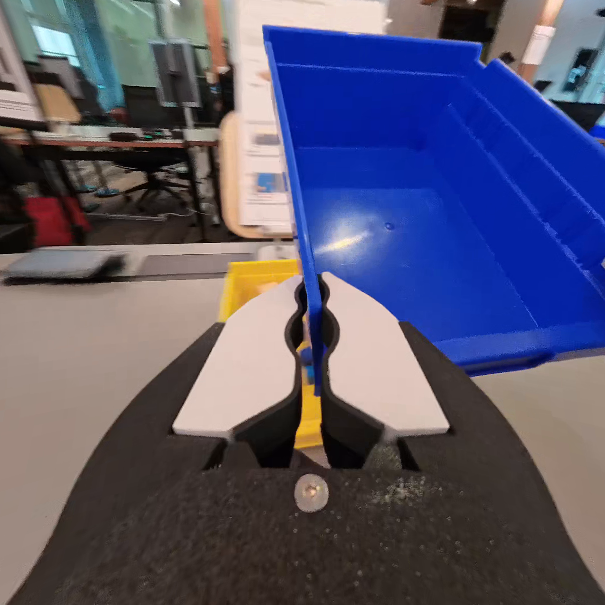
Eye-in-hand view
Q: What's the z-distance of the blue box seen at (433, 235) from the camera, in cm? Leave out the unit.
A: 26.0
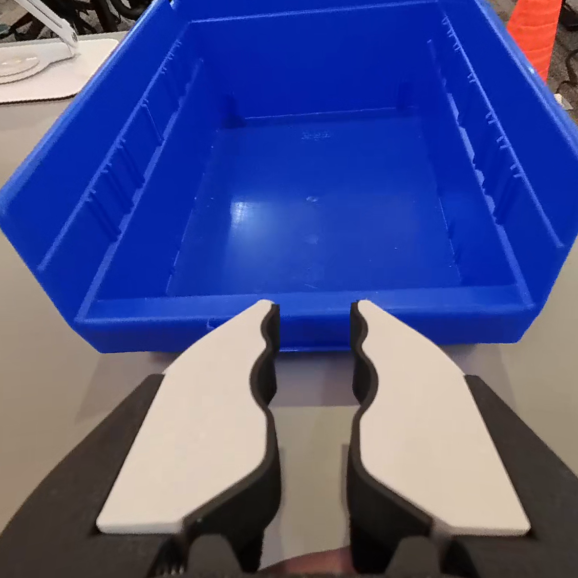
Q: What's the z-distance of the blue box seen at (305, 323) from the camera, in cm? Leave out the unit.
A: 17.1
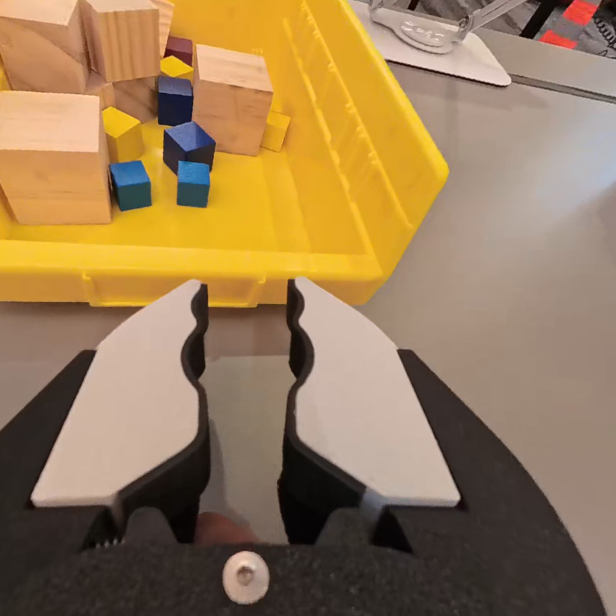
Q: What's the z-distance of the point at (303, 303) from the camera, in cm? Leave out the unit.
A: 11.2
